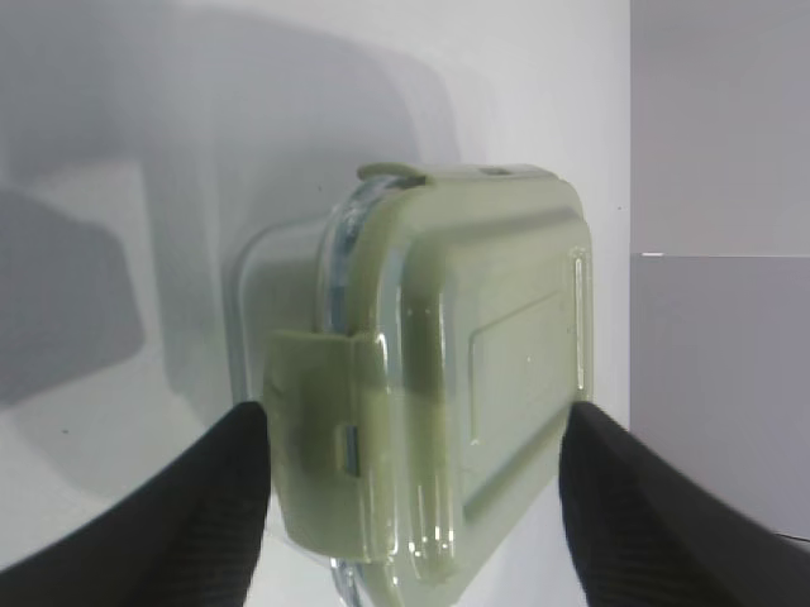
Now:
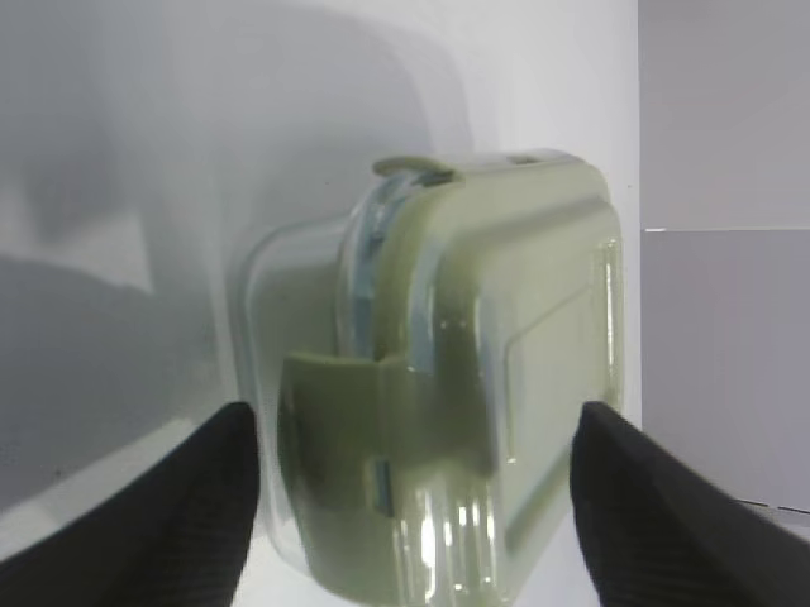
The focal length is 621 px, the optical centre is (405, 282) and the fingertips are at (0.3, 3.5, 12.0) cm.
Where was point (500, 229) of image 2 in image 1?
[467, 231]
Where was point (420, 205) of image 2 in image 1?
[392, 204]
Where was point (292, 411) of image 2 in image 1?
[275, 383]
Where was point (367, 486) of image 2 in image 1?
[337, 449]
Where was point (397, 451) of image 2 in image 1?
[365, 418]
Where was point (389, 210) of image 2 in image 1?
[364, 208]
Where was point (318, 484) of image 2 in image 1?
[294, 449]
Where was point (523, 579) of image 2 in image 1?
[486, 555]
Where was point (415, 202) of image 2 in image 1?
[388, 202]
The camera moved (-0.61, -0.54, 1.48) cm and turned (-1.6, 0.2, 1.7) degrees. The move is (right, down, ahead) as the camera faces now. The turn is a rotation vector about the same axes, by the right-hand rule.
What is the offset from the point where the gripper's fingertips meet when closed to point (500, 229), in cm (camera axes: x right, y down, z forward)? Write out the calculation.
In image 1: (467, 231)
Lens distortion: small
Corrected for the turn = (467, 231) rotated by (1.6, -0.2, -1.7) degrees = (463, 212)
Disparity in x = 463 - 500 = -37 px
Pixels from centre = 463 - 405 = 58 px
Depth = (focal length × move right - pixels from centre × move ahead) / disparity = (621 × (-0.61) - 58 × 1.48) / (-37) = (-378.81 - 85.84) / (-37) = -464.65 / (-37) = 12.6 cm
Right of the camera = (x - centre x) × depth / focal length = (500 - 405) × 12.6 / 621 = 1.9 cm
Down from the camera = (y - centre y) × depth / focal length = (229 - 282) × 12.6 / 621 = -1.1 cm
Offset = (right, down, depth) - fingertips = (1.9, -1.1, 12.6) - (0.3, 3.5, 12.0) = (1.6, -4.6, 0.6) cm
Between the fingers? no
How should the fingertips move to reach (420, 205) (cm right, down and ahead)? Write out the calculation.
In image 1: (392, 204)
Lens distortion: small
Corrected for the turn = (392, 204) rotated by (1.6, -0.2, -1.7) degrees = (387, 187)
Disparity in x = 387 - 420 = -33 px
Pixels from centre = 387 - 405 = -18 px
Depth = (focal length × move right - pixels from centre × move ahead) / disparity = (621 × (-0.61) - (-18) × 1.48) / (-33) = (-378.81 - (-26.64)) / (-33) = -352.17 / (-33) = 10.7 cm
Right of the camera = (x - centre x) × depth / focal length = (420 - 405) × 10.7 / 621 = 0.3 cm
Down from the camera = (y - centre y) × depth / focal length = (205 - 282) × 10.7 / 621 = -1.3 cm
Offset = (right, down, depth) - fingertips = (0.3, -1.3, 10.7) - (0.3, 3.5, 12.0) = (0.0, -4.8, -1.3) cm
Between the fingers? no
